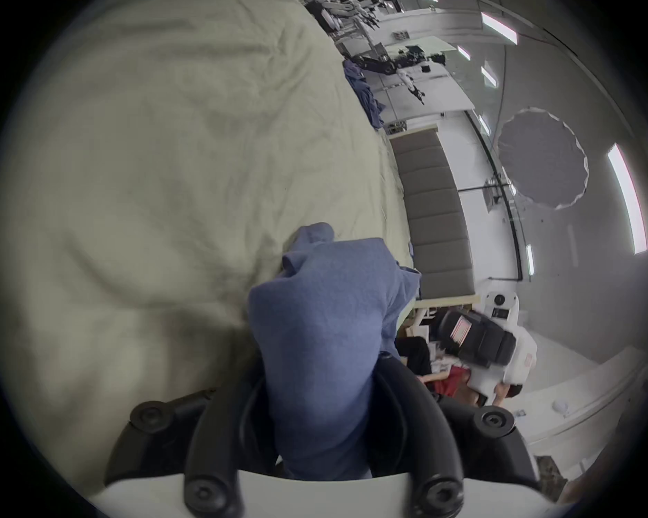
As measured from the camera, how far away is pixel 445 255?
950 mm

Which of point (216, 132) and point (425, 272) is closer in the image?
point (216, 132)

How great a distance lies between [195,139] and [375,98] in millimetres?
3732

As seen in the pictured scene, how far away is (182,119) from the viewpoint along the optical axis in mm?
68

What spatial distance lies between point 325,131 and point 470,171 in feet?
26.153

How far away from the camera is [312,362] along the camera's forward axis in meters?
0.065

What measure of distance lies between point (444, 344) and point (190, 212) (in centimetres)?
19.9

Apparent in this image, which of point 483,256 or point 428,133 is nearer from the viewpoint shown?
point 428,133

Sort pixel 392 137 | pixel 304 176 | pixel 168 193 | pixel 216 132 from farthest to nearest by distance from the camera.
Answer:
pixel 392 137 > pixel 304 176 > pixel 216 132 > pixel 168 193

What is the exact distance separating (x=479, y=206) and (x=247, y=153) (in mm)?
7556

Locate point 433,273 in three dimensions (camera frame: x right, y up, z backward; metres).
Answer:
(0.609, -0.080, -0.978)

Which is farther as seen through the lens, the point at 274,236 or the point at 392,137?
the point at 392,137

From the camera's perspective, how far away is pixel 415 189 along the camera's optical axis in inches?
41.85

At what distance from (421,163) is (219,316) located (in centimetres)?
133.7

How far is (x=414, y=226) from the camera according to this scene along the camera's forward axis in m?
1.054

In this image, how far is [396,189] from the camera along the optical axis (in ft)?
2.835

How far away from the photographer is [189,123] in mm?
73

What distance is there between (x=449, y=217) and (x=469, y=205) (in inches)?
248.46

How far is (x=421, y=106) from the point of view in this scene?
2.067m

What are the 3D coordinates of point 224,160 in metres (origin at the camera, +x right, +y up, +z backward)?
(-0.058, 0.057, -0.095)

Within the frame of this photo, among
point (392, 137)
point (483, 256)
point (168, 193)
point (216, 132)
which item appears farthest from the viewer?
point (483, 256)

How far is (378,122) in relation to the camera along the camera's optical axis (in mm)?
660

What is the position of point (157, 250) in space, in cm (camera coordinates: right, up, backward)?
(-7.0, 0.4, -6.3)
